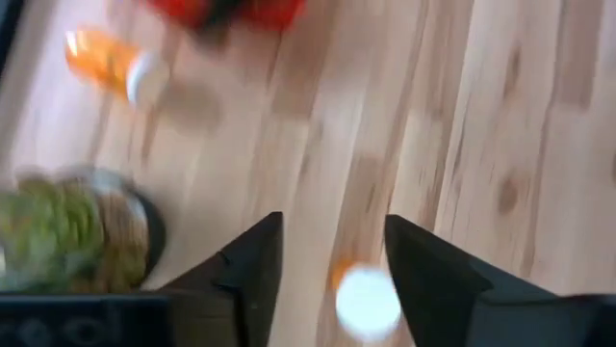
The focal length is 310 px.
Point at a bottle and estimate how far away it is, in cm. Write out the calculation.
Location: (125, 67)
Edge pixels: (102, 85), (126, 43)
Size in pixels = √((126 - 102)² + (85 - 43)²) = 48 px
Physical size ≈ 4.1 cm
Depth = focal length · physical size / size in pixels = 310 · 4.1 / 48 = 26.5 cm
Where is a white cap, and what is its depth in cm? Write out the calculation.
Location: (148, 77)
Edge pixels: (134, 105), (158, 57)
Size in pixels = √((158 - 134)² + (105 - 57)²) = 54 px
Physical size ≈ 4.5 cm
Depth = focal length · physical size / size in pixels = 310 · 4.5 / 54 = 25.8 cm
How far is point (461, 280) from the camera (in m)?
0.063
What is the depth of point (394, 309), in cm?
21.2
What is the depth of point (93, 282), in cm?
17.8
